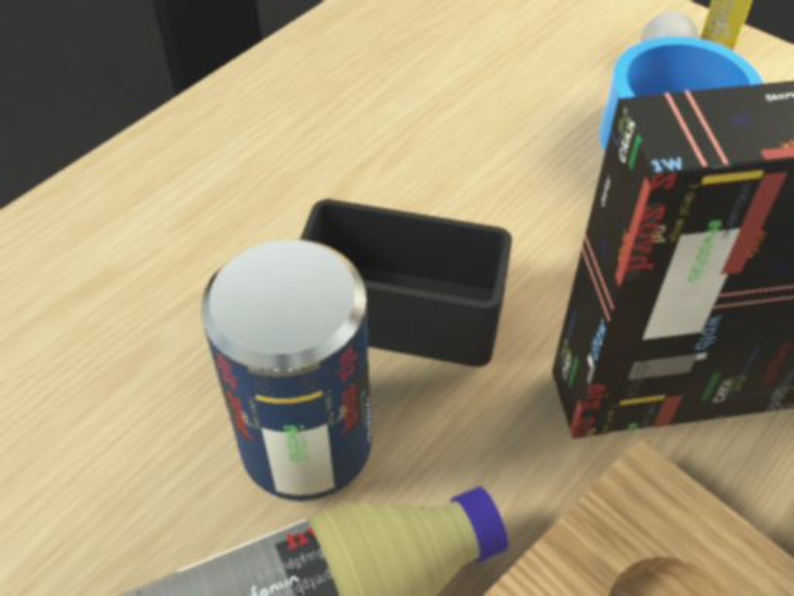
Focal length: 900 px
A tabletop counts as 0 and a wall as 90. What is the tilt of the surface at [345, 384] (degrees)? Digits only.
90
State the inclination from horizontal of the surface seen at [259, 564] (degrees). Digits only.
19
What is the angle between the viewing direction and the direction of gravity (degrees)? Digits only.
38
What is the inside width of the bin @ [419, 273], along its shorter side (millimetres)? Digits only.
48
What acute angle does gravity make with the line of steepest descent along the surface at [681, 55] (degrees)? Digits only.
0
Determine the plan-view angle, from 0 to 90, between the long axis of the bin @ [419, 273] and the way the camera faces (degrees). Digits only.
77
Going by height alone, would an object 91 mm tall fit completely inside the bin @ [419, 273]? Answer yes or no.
no
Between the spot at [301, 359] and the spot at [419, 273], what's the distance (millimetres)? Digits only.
183
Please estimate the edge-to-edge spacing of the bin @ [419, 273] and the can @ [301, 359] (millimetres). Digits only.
32
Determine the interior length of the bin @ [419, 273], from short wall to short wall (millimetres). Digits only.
101
